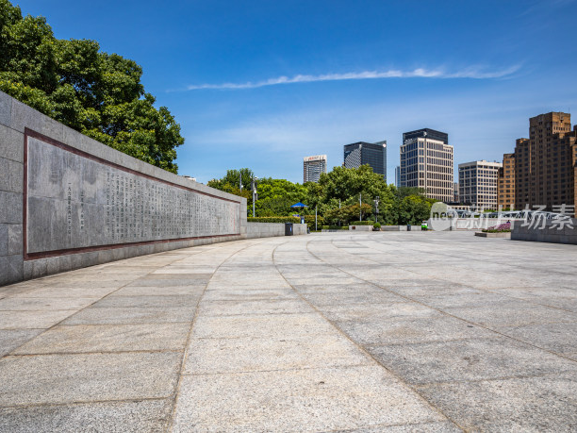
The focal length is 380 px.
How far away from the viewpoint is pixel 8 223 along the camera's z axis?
7063 mm

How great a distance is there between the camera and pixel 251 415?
7.48 ft

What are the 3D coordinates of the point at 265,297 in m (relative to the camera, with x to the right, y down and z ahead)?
(-0.37, 1.28, 5.97)

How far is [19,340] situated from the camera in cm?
363

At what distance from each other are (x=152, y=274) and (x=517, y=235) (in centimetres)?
2422

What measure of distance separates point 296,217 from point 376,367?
3893 centimetres

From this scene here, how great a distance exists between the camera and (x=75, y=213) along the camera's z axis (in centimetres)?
960

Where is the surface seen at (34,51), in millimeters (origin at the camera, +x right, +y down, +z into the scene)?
(-12919, -8384, 18457)

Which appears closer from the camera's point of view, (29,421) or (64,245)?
(29,421)

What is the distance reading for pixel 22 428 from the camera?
6.74 ft

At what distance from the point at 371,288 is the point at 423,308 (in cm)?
163

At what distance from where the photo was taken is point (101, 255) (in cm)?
1086

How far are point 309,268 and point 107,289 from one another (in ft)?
16.5

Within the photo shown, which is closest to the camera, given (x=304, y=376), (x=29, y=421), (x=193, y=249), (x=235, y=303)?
(x=29, y=421)

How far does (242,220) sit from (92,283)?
20975mm

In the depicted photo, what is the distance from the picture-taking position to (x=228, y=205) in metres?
25.2

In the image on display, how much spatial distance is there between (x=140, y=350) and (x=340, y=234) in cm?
3720

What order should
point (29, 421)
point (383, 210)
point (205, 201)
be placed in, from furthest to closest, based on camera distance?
point (383, 210) → point (205, 201) → point (29, 421)

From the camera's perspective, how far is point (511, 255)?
13.8m

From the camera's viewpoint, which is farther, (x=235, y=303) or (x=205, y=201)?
(x=205, y=201)

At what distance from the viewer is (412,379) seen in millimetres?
2870

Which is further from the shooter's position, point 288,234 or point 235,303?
point 288,234

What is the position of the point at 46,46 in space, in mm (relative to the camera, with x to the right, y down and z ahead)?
(-12169, -8533, 18307)
